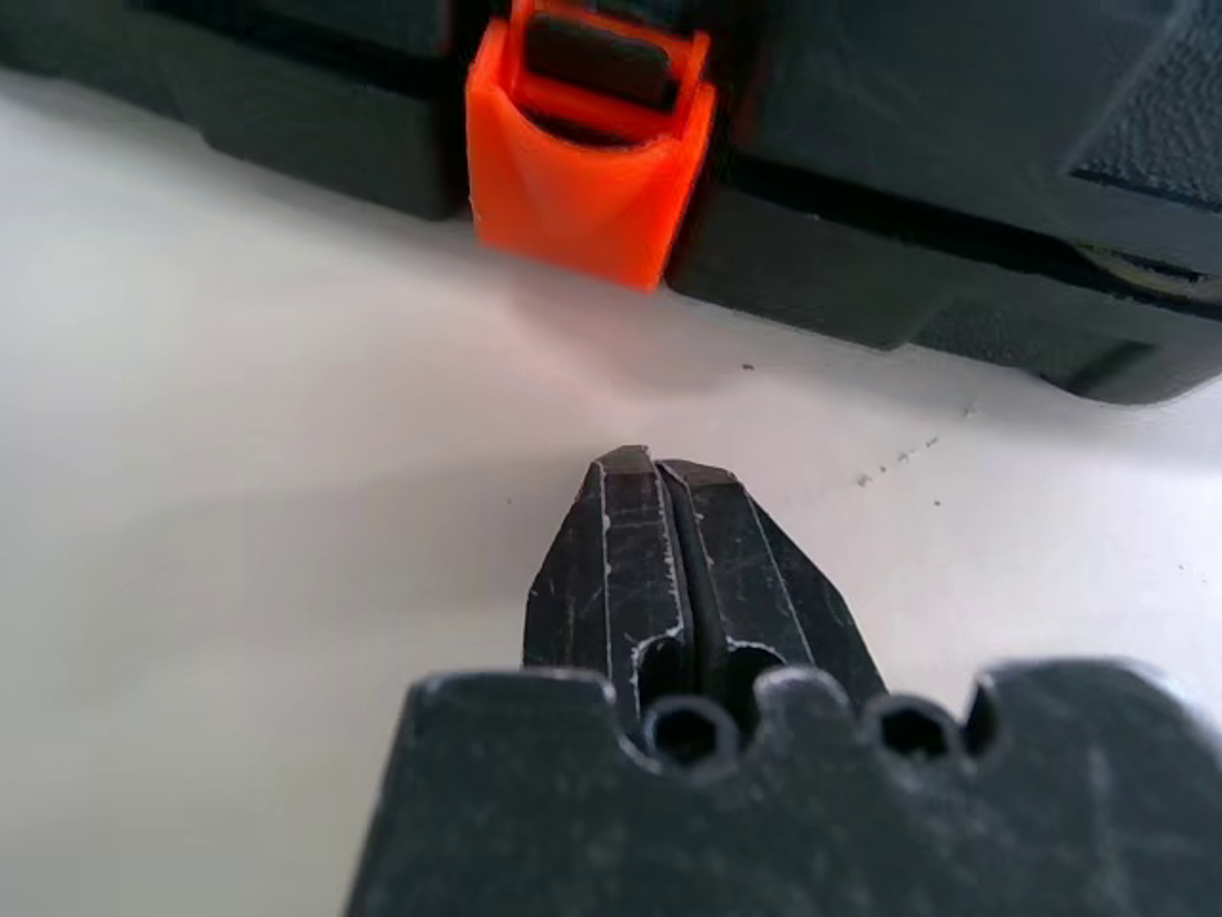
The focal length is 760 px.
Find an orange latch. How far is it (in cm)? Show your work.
Position in the image: (583, 172)
Opposite edges: (466, 110), (698, 167)
Apparent size = sqrt((698 - 466)^2 + (167 - 110)^2) = 239 px
Real size: about 2.7 cm
Depth = focal length * real size / apparent size = 760 * 2.7 / 239 = 8.6 cm
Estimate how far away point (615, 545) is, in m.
0.071
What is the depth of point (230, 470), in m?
0.101
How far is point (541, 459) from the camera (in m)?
0.107
